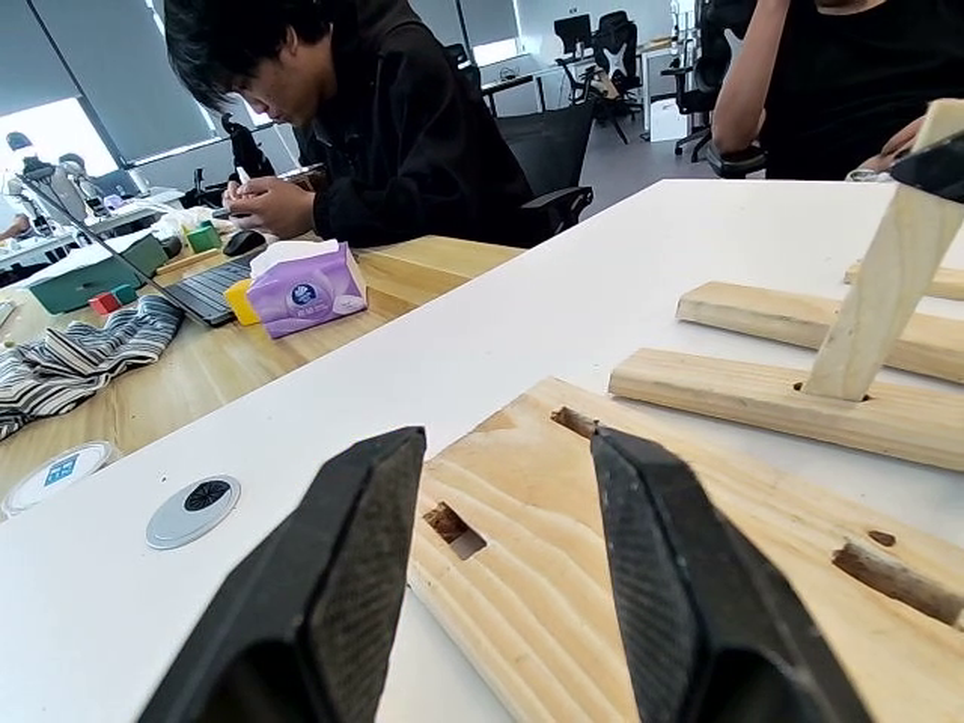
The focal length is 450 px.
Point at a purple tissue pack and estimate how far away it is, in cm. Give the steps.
Location: (298, 292)
Opposite edges: (249, 299), (355, 265)
Size in the image = √((355 − 249)² + (299 − 265)²) = 111 px
Physical size ≈ 12.3 cm
Depth = focal length × physical size / size in the image = 450 × 12.3 / 111 = 49.9 cm
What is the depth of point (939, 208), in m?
0.159
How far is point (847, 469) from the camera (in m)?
0.203
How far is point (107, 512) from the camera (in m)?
0.295
